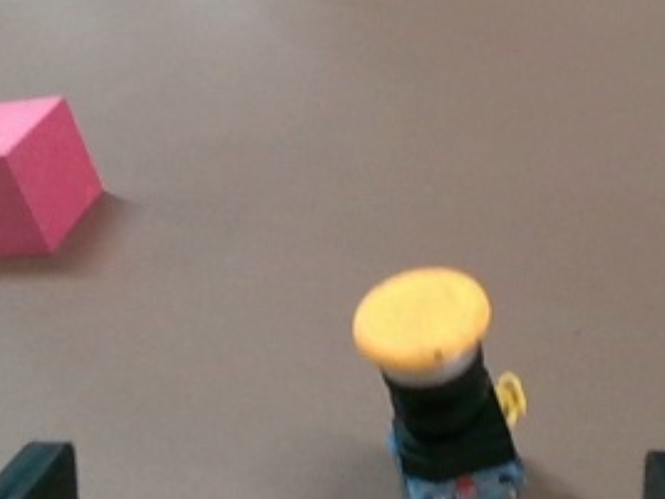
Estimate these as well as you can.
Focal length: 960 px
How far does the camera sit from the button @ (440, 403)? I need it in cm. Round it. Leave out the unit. 27
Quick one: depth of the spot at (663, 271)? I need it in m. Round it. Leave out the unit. 0.37
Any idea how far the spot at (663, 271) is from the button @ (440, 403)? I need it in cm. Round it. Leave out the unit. 14
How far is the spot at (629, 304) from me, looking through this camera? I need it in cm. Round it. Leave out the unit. 36
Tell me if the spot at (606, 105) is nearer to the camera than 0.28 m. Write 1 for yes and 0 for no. 0
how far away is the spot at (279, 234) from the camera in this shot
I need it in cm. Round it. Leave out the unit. 46
